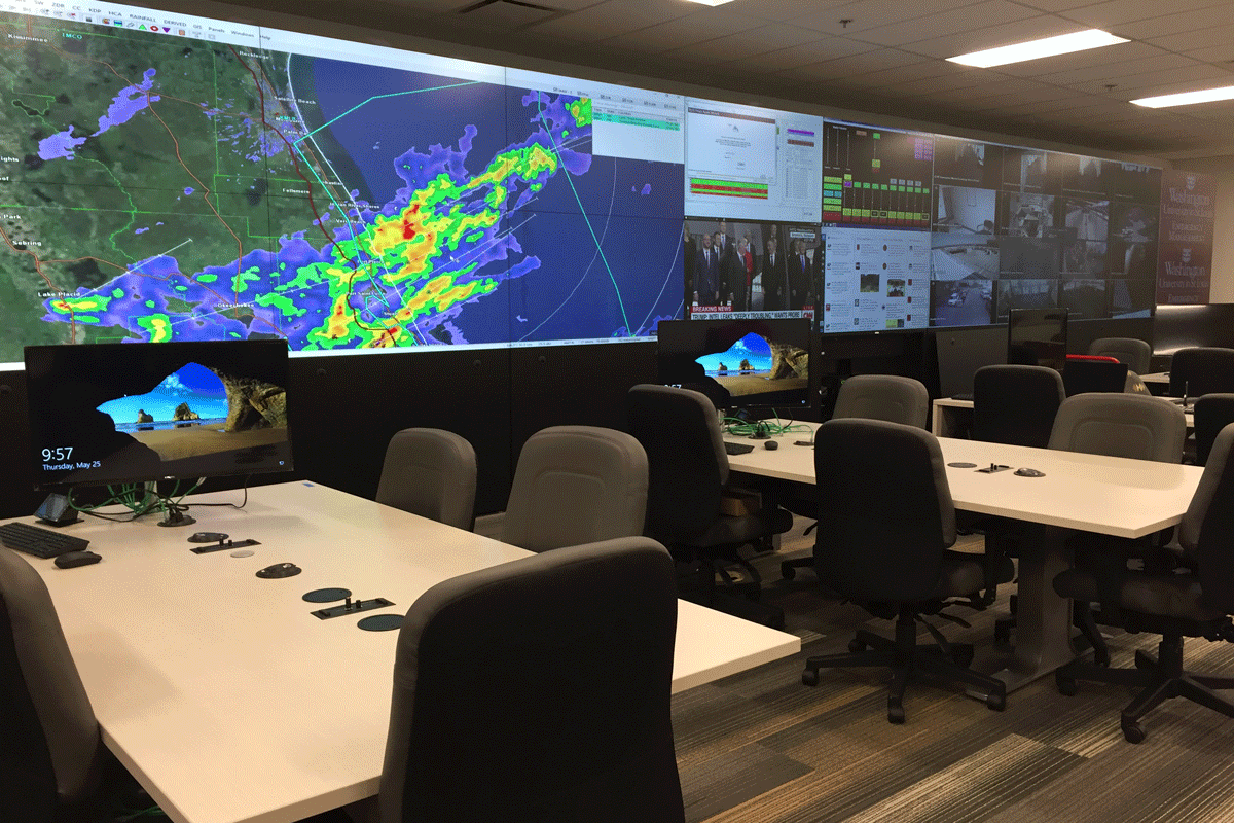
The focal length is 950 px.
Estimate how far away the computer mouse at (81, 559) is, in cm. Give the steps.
Edges: (55, 564), (101, 556)
True size ≈ 11.7 cm
Size in pixels = √((101 - 55)² + (564 - 556)²) = 47 px
Distance = focal length × true size / size in pixels = 950 × 11.7 / 47 = 236.5 cm
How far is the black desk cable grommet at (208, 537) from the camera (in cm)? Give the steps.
Edges: (188, 537), (227, 537)
True size ≈ 10.9 cm
Size in pixels = 227 - 188 = 39 px
Distance = focal length × true size / size in pixels = 950 × 10.9 / 39 = 265.5 cm
